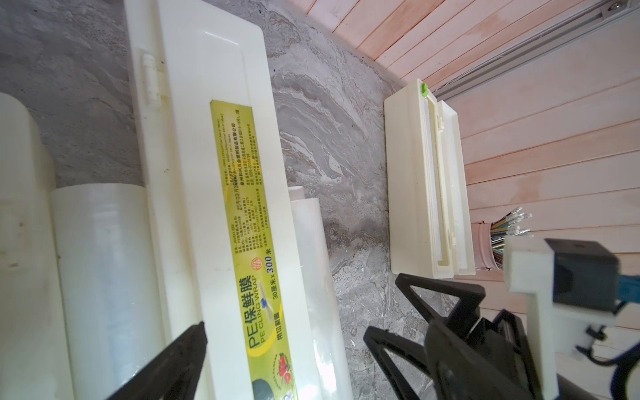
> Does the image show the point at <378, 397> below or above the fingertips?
below
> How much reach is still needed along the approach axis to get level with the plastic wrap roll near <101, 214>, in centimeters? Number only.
5.8
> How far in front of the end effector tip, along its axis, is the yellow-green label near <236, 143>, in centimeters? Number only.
9.0
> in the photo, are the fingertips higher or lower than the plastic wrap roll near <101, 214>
lower
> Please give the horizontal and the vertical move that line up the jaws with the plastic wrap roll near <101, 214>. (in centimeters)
13.1 to the left and 2.1 up
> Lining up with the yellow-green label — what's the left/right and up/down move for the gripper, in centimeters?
5.2 to the left and 5.4 up
